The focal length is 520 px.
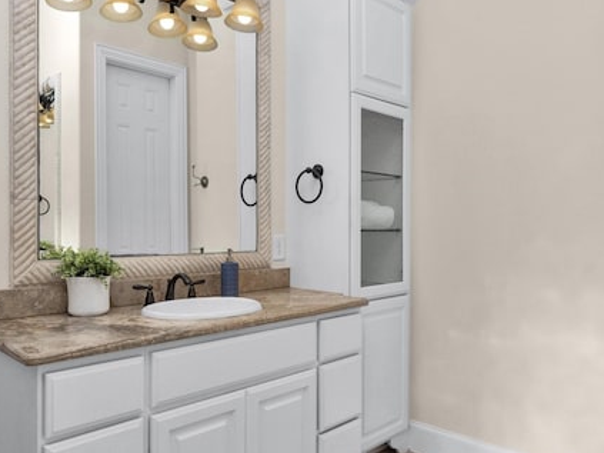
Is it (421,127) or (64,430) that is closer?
(64,430)

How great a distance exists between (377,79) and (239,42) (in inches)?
25.3

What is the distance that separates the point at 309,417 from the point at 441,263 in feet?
3.50

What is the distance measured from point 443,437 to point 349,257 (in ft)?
3.33

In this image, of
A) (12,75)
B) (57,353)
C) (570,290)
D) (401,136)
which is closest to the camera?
(57,353)

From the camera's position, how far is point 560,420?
2.16 meters

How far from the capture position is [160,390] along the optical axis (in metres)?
1.39

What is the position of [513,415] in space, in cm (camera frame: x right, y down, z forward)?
(92, 82, 228)

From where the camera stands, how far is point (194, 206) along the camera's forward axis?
213 cm

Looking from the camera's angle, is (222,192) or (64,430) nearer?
(64,430)

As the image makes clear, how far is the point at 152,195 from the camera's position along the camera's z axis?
1993 millimetres

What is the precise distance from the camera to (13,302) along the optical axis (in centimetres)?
158

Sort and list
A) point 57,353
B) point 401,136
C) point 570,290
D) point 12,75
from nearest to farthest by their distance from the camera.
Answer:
1. point 57,353
2. point 12,75
3. point 570,290
4. point 401,136

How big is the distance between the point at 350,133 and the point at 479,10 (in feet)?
2.73

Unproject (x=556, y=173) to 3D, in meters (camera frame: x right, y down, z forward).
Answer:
(1.03, -0.21, 2.18)

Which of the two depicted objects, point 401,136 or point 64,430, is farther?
point 401,136

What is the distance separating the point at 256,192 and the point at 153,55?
0.72 m

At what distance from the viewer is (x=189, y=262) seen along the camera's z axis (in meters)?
2.08

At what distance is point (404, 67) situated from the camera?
2.56m

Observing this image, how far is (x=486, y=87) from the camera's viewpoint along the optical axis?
7.84 feet

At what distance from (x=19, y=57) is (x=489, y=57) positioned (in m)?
1.89

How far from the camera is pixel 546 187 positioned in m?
2.20

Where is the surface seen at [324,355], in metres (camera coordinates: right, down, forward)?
(0.08, 0.47, 1.90)
